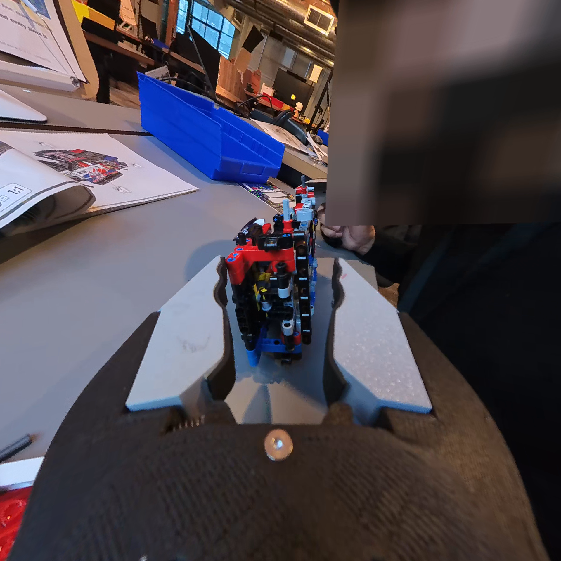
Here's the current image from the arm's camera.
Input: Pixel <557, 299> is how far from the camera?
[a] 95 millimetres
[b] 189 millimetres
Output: b
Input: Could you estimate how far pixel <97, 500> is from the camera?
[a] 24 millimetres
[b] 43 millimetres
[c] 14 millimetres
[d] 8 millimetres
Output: b
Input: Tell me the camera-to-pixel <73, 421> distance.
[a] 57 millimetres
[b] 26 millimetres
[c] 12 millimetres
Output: a
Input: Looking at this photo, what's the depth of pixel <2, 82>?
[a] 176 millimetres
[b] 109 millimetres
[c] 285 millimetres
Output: c
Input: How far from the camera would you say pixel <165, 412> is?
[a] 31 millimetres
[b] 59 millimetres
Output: b
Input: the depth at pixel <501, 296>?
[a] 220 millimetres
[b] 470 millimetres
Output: a
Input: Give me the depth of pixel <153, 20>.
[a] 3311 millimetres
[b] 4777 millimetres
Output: b
